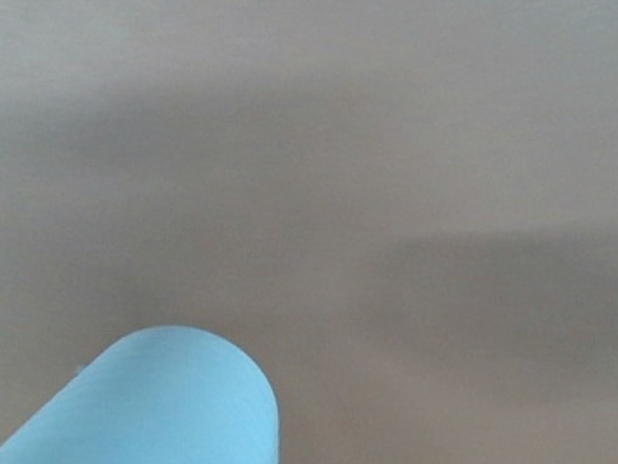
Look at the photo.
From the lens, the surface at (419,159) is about 29 cm away.
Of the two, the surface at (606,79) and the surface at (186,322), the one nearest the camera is the surface at (606,79).
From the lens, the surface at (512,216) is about 29 cm away.
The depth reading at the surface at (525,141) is 28 cm.
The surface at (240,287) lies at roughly 32 cm from the camera.
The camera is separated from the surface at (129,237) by 32 cm.
